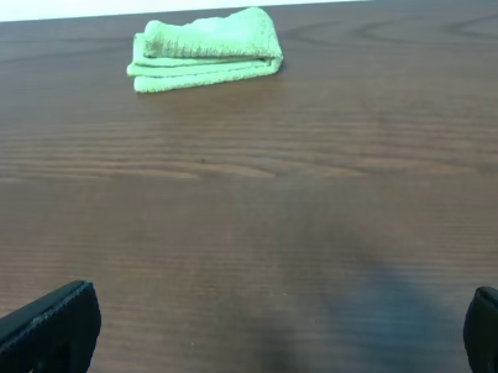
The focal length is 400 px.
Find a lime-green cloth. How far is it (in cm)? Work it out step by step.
Location: (214, 51)
Edge pixels: (132, 59), (277, 39)
Size in the image = sqrt((277 - 132)**2 + (59 - 39)**2) = 146 px
Real size ~ 15.5 cm
Depth = focal length * real size / size in the image = 400 * 15.5 / 146 = 42.5 cm
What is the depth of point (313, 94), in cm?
40.7
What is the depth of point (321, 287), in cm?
25.0
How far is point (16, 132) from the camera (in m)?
0.39
